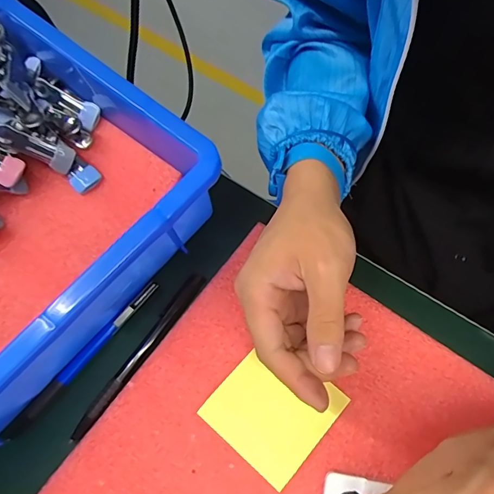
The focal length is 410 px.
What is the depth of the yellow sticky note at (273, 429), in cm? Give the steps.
Opposite edges: (334, 385), (260, 475)
Real size across the view ≈ 8.1 cm
Size in the image = √((334 - 260)² + (475 - 385)²) = 117 px
Distance from the camera = focal length × real size / size in the image = 410 × 8.1 / 117 = 28.4 cm
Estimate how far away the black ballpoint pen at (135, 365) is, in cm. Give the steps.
Opposite edges: (201, 276), (73, 441)
Real size across the view ≈ 15.3 cm
Size in the image = √((201 - 73)² + (441 - 276)²) = 209 px
Distance from the camera = focal length × real size / size in the image = 410 × 15.3 / 209 = 30.0 cm
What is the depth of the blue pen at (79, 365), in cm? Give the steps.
Opposite edges: (157, 283), (4, 440)
Real size across the view ≈ 15.9 cm
Size in the image = √((157 - 4)² + (440 - 283)²) = 219 px
Distance from the camera = focal length × real size / size in the image = 410 × 15.9 / 219 = 29.8 cm
